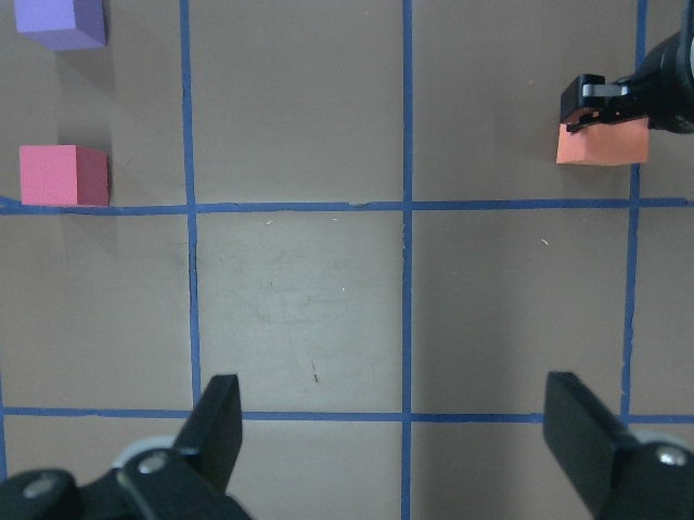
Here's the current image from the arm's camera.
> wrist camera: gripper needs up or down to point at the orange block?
up
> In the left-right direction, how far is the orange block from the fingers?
right 21.4 cm
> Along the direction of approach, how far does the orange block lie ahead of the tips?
~34.5 cm
